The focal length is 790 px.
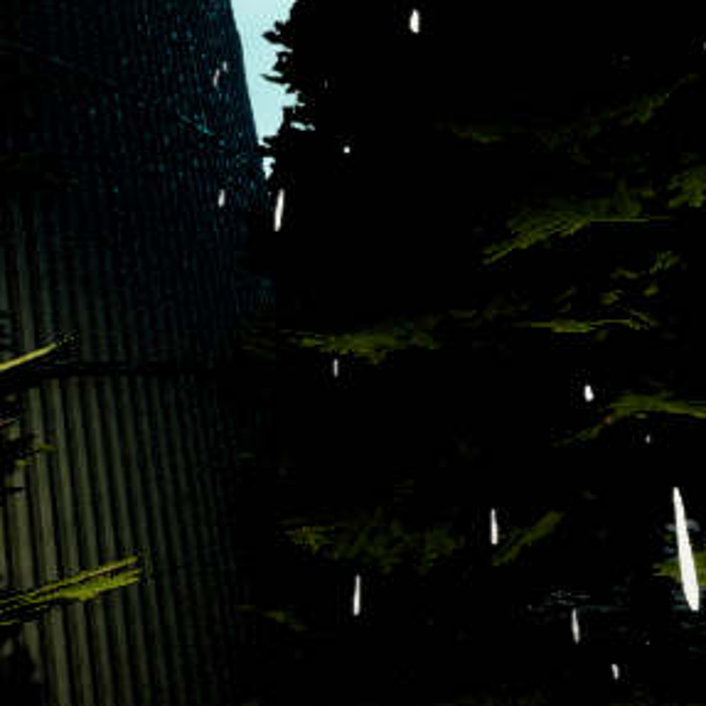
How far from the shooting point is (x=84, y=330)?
24.7 feet

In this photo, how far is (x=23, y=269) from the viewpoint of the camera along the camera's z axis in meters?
7.15

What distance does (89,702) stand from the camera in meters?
6.81

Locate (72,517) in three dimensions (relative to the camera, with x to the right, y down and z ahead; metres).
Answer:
(-2.15, 1.20, 7.01)

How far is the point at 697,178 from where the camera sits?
6.04m

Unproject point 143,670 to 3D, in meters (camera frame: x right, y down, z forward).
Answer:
(-1.60, 2.44, 7.27)

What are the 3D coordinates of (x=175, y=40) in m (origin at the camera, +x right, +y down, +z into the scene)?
(-2.23, -4.04, 9.92)

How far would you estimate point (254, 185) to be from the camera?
11.6m

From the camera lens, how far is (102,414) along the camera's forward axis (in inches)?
294

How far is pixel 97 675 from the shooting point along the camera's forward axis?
690 centimetres

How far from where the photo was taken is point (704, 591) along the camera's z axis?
27.3ft

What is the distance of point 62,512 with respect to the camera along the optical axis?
6.95 meters
